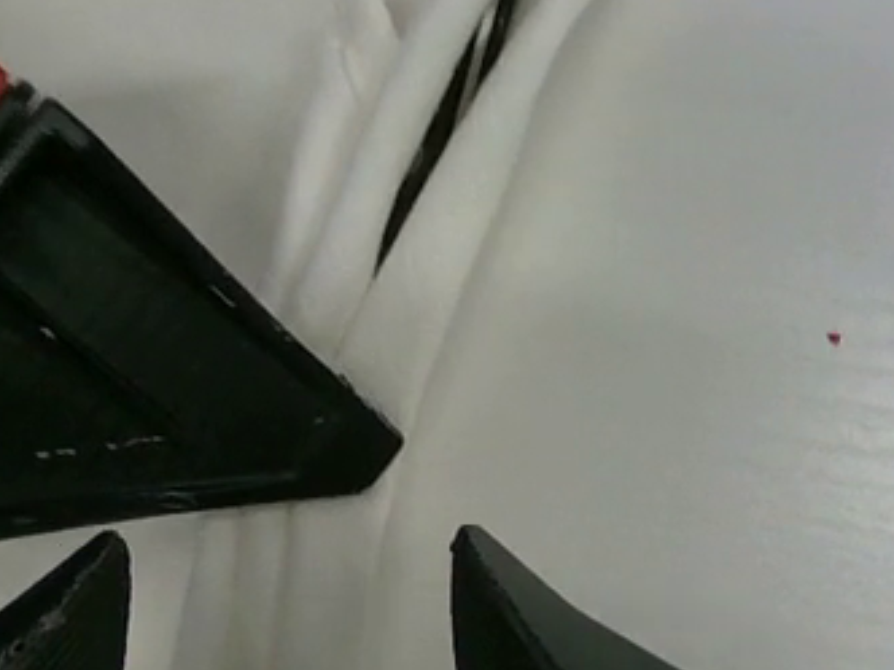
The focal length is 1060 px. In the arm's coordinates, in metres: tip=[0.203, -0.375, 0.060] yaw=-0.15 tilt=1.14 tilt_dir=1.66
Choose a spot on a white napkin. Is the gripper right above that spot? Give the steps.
White napkin: pixel (494, 95)
Where the gripper would land: (407, 573)
Error right in the picture ≈ 0.023 m
Error up in the picture ≈ 0.085 m
Picture right, in the arm's axes = (cos(yaw), sin(yaw)) = (cos(-0.15), sin(-0.15)) = (0.989, -0.149)
Picture up, in the arm's axes = (-sin(yaw), cos(yaw)) = (0.149, 0.989)
Move = error right × picture right + error up × picture up = 0.023 × (0.989, -0.149) + 0.085 × (0.149, 0.989) = (0.035, 0.081) m
Goal = tip + move = (0.203, -0.375) + (0.035, 0.081) = (0.238, -0.294) m
Distance to move = √(0.035² + 0.081²) = 0.088 m
Lined up (within 0.02 m)? 0.088 ≥ 0.02, so no
